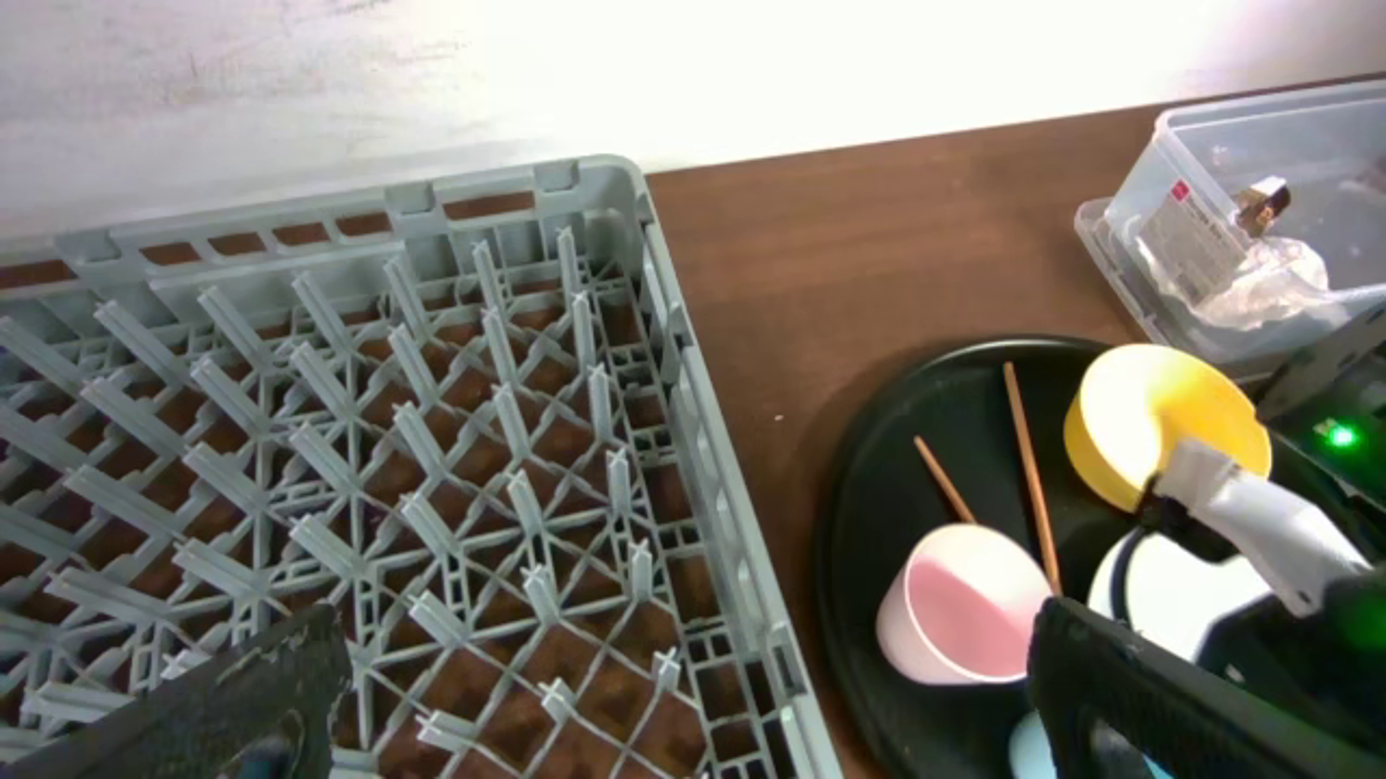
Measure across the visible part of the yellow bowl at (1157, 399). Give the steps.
Physical size ≈ 12.2 cm
Edges: (1065, 443), (1246, 397)
Size in the image = √((1246 − 1065)² + (443 − 397)²) = 187 px
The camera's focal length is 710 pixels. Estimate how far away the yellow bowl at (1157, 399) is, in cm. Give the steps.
Distance from the camera = focal length × physical size / size in the image = 710 × 12.2 / 187 = 46.3 cm
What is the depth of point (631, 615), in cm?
40.5
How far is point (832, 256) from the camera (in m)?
0.573
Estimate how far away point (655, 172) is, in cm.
61.2
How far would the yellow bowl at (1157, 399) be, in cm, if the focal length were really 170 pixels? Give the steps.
Distance from the camera = focal length × physical size / size in the image = 170 × 12.2 / 187 = 11.1 cm
